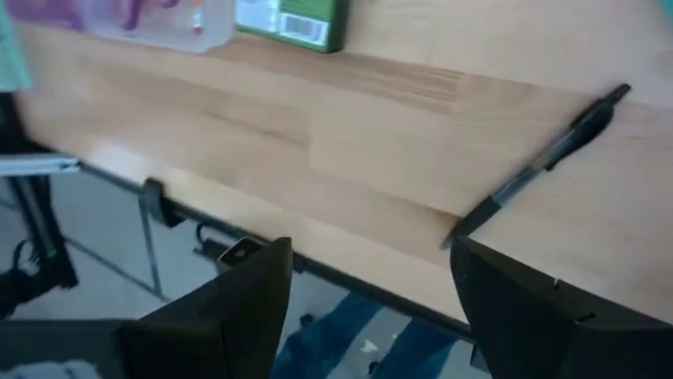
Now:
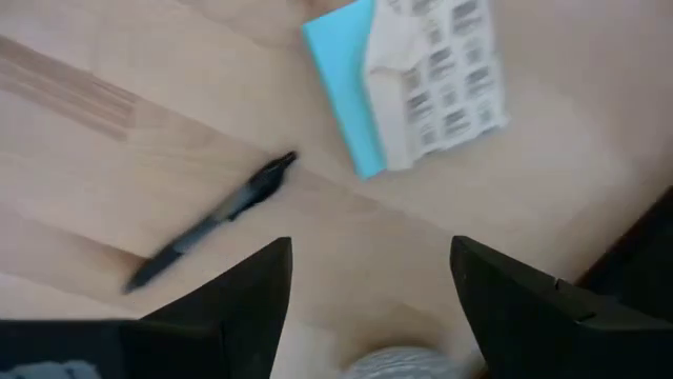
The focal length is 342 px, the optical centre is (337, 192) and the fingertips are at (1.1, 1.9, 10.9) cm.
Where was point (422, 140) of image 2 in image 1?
out of view
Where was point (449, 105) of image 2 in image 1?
out of view
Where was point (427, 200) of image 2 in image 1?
out of view
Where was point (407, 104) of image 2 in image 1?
out of view
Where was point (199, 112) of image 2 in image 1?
[517, 71]
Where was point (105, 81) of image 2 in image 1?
[436, 67]
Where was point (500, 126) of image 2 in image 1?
out of view
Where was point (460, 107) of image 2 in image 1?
out of view
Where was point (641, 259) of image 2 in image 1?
out of view
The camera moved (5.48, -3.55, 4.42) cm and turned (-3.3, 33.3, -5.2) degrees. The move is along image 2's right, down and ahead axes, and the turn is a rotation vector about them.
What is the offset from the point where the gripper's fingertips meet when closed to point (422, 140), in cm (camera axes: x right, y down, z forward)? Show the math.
In image 1: out of view, so can't triangulate
Depth ≈ 16.6 cm
Right of the camera = (x − centre x) × depth / focal length = (422 − 337) × 16.6 / 342 = 4.1 cm
Down from the camera = (y − centre y) × depth / focal length = (140 − 192) × 16.6 / 342 = -2.5 cm
From the fingertips = (right, down, depth) − fingertips = (4.1, -2.5, 16.6) − (1.1, 1.9, 10.9) = (3.0, -4.4, 5.7) cm
Between the fingers? no
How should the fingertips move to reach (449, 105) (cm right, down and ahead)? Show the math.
In image 1: out of view, so can't triangulate
Depth ≈ 16.0 cm
Right of the camera = (x − centre x) × depth / focal length = (449 − 337) × 16.0 / 342 = 5.2 cm
Down from the camera = (y − centre y) × depth / focal length = (105 − 192) × 16.0 / 342 = -4.1 cm
From the fingertips = (right, down, depth) − fingertips = (5.2, -4.1, 16.0) − (1.1, 1.9, 10.9) = (4.1, -6.0, 5.1) cm
Between the fingers? no
